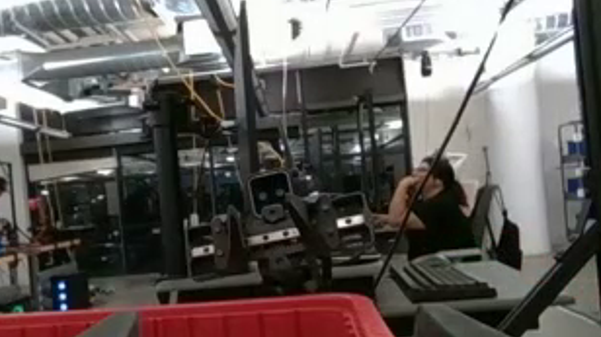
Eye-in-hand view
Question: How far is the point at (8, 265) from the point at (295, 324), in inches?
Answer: roughly 222.9 in

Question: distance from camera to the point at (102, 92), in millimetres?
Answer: 6174 mm from the camera.

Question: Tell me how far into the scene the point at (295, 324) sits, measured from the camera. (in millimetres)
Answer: It's 554 mm away.

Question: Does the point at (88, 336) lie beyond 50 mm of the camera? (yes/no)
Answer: yes

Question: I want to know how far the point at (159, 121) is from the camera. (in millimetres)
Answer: Roughly 1350 mm from the viewpoint.

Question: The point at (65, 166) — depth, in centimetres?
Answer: Maybe 608.7 cm.

